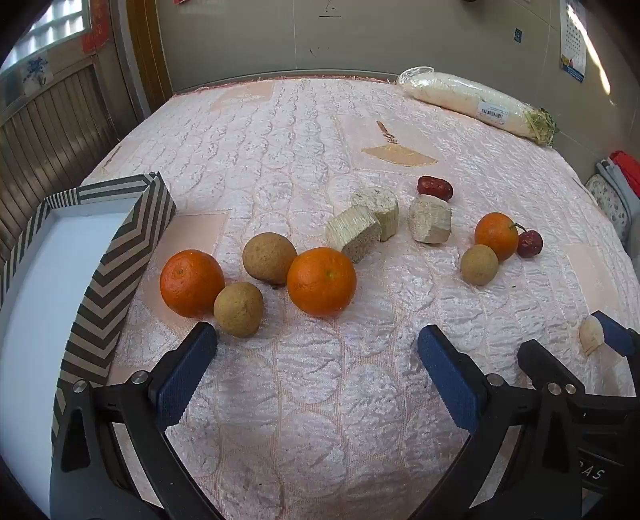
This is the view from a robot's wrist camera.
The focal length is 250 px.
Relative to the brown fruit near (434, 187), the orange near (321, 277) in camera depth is closer.
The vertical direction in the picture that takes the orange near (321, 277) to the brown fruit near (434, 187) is up.
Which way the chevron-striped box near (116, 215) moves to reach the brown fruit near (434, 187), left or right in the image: right.
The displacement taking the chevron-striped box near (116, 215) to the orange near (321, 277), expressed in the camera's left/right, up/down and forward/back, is 18.4 cm right, 4.8 cm down and 6.4 cm back.
